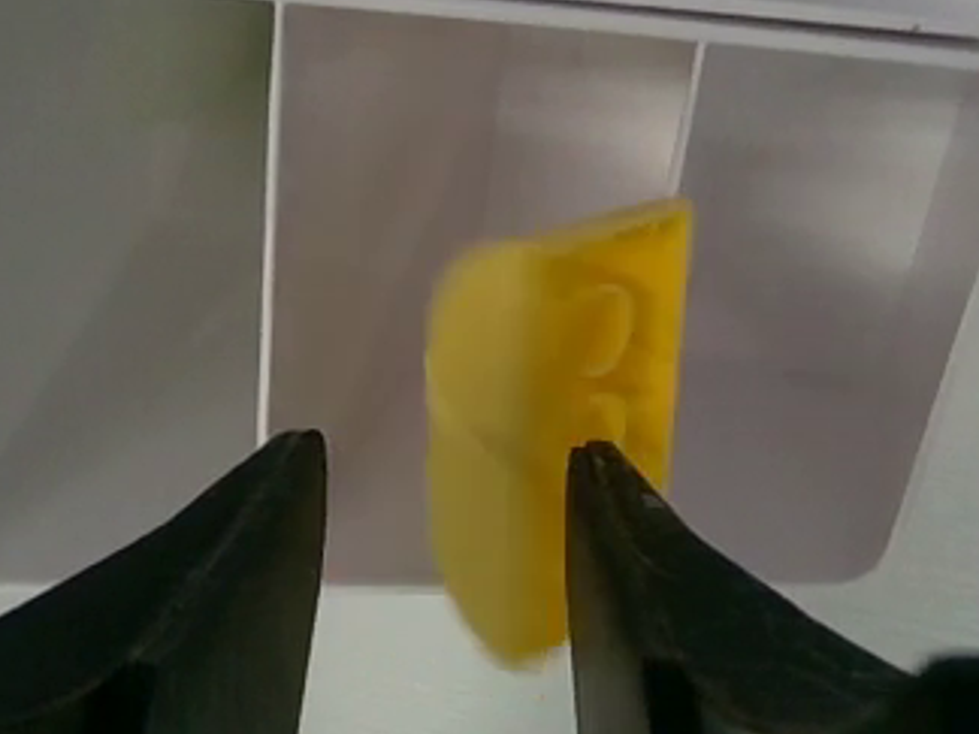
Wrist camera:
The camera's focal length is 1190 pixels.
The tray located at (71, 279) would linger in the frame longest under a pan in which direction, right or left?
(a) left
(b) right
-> (a)
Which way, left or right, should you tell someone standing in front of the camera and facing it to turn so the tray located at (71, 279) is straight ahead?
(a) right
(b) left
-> (a)
